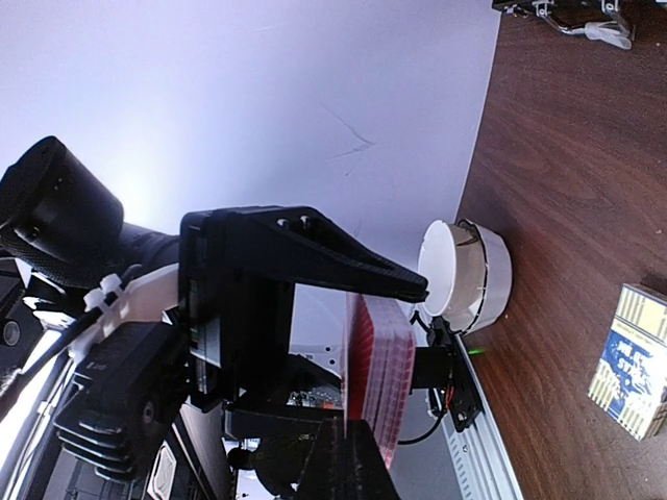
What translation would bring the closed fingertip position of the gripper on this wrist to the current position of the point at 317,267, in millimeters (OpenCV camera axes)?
(-10, -47, 40)

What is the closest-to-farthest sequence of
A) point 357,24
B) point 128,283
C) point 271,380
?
point 128,283, point 271,380, point 357,24

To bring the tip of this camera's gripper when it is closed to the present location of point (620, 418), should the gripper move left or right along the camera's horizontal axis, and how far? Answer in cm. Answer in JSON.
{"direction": "right", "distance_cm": 19.1}

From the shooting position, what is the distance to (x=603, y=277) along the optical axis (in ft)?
0.75

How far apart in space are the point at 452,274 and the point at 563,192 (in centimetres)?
14.5

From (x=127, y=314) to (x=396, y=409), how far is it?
101 millimetres

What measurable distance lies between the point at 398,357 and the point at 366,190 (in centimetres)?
48.5

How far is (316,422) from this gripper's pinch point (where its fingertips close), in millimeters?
59

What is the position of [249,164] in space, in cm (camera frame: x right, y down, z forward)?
(-14.3, -13.4, 54.4)

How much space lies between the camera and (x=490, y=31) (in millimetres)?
420

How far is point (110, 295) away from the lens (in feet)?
0.34

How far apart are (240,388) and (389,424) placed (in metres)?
0.10

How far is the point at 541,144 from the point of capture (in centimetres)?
31.8

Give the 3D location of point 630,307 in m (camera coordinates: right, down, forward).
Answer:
(0.197, 0.041, 0.180)

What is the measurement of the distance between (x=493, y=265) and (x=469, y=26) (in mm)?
347

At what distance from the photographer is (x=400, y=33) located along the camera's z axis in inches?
17.18

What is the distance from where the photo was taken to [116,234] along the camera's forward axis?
164 millimetres

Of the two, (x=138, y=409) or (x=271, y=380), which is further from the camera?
(x=271, y=380)

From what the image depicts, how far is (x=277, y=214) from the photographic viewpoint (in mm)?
152

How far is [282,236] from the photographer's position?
13.2 cm

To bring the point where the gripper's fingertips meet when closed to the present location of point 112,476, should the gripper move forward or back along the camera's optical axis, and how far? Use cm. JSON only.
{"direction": "back", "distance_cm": 2.3}

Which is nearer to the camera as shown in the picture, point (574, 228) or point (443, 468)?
point (574, 228)

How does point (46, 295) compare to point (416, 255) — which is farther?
point (416, 255)

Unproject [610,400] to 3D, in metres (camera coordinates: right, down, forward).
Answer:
(0.192, 0.108, 0.183)

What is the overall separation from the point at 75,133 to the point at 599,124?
750mm

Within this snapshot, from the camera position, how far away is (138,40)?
0.42 m

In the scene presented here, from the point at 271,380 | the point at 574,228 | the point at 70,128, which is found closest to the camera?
the point at 271,380
